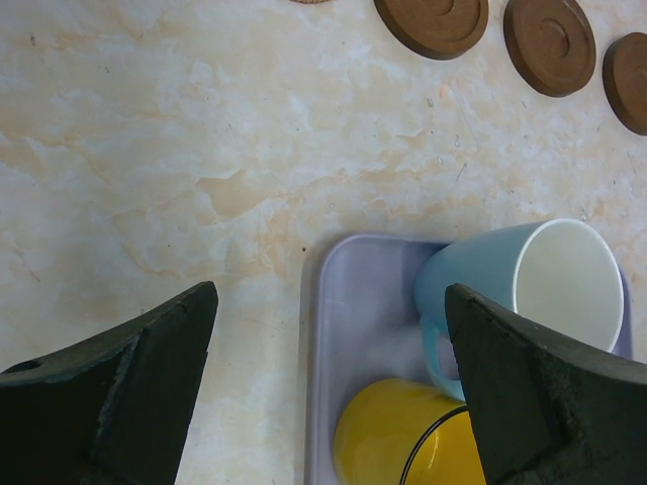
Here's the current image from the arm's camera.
Question: Would a 60 cm advance of the TCP along its approach vector fall short of the dark wooden coaster located at (x=625, y=58)?
Answer: No

Question: L/R offset to the dark wooden coaster located at (x=625, y=58) from the tips, in centimetres?
Answer: 30.2 cm right.

Question: Would you say the yellow cup located at (x=402, y=433) is left or right of the gripper?
Answer: I'd say right.

